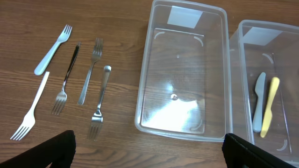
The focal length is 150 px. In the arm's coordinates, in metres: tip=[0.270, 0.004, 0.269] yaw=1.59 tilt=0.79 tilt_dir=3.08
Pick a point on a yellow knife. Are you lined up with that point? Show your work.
Yellow knife: at (269, 105)
Where the gripper would land if it went straight down: (138, 137)
Offset right in the picture ≈ 0.342 m
Offset up in the picture ≈ 0.082 m
Picture right, in the arm's axes = (cos(yaw), sin(yaw)) = (cos(1.59), sin(1.59)) = (-0.019, 1.000)
Picture up, in the arm's axes = (-sin(yaw), cos(yaw)) = (-1.000, -0.019)
Move = offset right * picture right + offset up * picture up = 0.342 * (-0.019, 1.000) + 0.082 * (-1.000, -0.019) = (-0.088, 0.340) m
Goal = tip + move = (0.270, 0.004) + (-0.088, 0.340) = (0.182, 0.344) m
Length of the move = sqrt((-0.088)^2 + 0.340^2) = 0.351 m
Lined up (within 0.02 m)? 0.351 >= 0.02, so no
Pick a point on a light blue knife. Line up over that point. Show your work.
Light blue knife: at (258, 102)
Where the gripper would land if it went straight down: (138, 137)
Offset right in the picture ≈ 0.312 m
Offset up in the picture ≈ 0.089 m
Picture right, in the arm's axes = (cos(yaw), sin(yaw)) = (cos(1.59), sin(1.59)) = (-0.019, 1.000)
Picture up, in the arm's axes = (-sin(yaw), cos(yaw)) = (-1.000, -0.019)
Move = offset right * picture right + offset up * picture up = 0.312 * (-0.019, 1.000) + 0.089 * (-1.000, -0.019) = (-0.095, 0.310) m
Goal = tip + move = (0.270, 0.004) + (-0.095, 0.310) = (0.175, 0.314) m
Length of the move = sqrt((-0.095)^2 + 0.310^2) = 0.324 m
Lined up before the move (within 0.02 m)? 0.324 >= 0.02, so no
